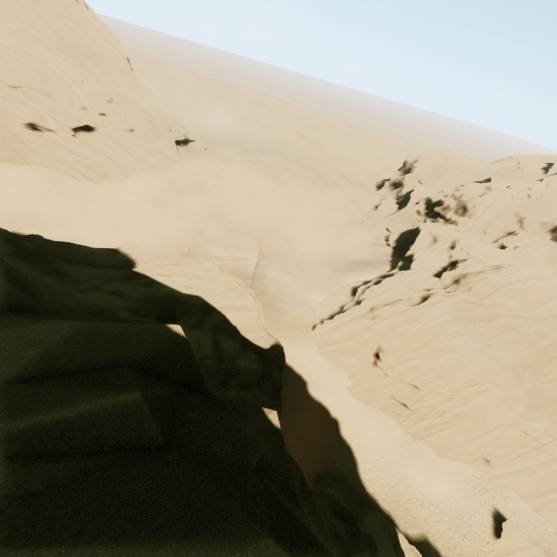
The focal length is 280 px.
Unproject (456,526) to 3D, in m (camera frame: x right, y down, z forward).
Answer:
(15.64, 21.75, 24.47)

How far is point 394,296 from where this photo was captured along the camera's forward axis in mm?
32469

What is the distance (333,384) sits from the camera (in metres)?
29.3

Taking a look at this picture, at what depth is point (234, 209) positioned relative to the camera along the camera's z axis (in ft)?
143

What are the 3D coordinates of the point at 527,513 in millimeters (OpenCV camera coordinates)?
(23586, 22269, 26344)

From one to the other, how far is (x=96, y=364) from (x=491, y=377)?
31673 mm

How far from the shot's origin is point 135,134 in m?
42.6

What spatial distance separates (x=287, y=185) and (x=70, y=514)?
56804 mm

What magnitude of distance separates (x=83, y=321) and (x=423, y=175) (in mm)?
78332

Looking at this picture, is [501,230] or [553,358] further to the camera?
[501,230]

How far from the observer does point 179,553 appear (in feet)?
3.81

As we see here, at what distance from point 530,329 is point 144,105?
2269 inches

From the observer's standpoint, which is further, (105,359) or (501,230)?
(501,230)

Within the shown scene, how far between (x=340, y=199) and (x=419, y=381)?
46.9 metres

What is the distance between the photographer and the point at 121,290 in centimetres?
1798

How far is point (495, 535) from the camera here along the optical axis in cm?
2447

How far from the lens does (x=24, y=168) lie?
33344 mm

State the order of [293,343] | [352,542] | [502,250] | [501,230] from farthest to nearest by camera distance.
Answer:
[501,230] > [502,250] > [293,343] > [352,542]

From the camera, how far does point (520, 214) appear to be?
40.7 meters

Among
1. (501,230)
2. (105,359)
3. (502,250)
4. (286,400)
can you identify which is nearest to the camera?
(105,359)

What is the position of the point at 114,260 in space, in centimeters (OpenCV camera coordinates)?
(-1329, -145, 2256)

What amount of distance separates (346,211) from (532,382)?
140 ft

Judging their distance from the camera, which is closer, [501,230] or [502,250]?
[502,250]
